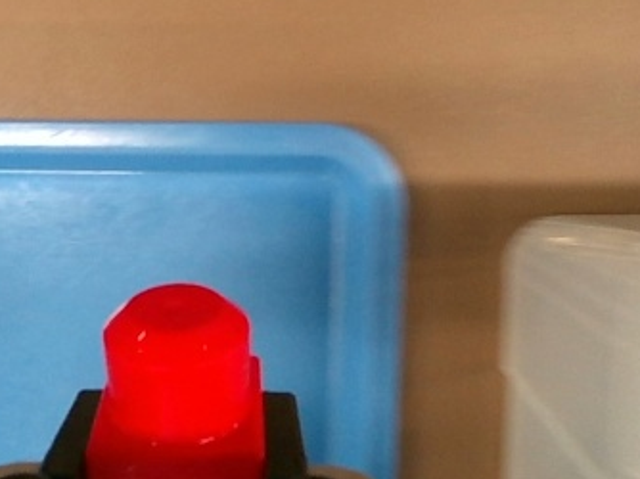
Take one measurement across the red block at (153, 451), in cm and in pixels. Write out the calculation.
Real span: about 3.1 cm
Endpoints: (86, 453), (265, 448)
Apparent span = sqrt((265 - 86)^2 + (453 - 448)^2) = 179 px
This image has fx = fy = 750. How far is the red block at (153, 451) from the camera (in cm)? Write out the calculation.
Distance from the camera = focal length * real span / apparent span = 750 * 3.1 / 179 = 13.0 cm
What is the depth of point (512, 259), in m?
0.347
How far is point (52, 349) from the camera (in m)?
0.354
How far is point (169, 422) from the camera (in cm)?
12.8
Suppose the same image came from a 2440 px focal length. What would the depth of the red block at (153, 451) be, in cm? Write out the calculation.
Distance from the camera = focal length * real span / apparent span = 2440 * 3.1 / 179 = 42.3 cm
